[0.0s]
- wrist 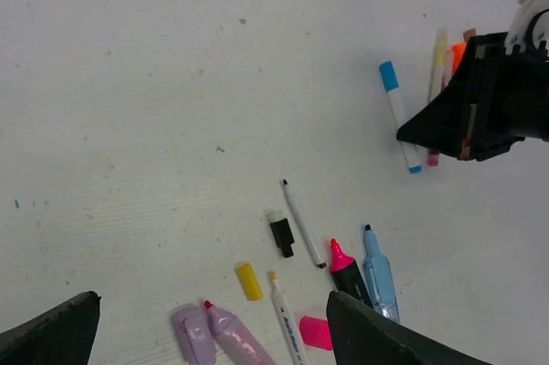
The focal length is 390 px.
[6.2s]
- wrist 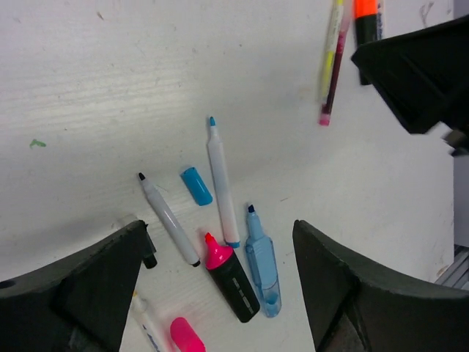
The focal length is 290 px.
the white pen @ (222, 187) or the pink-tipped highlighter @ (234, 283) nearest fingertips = white pen
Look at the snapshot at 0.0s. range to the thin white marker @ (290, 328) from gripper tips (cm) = 19.6
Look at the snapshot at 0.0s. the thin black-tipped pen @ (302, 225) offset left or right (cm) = 6.6 to the right
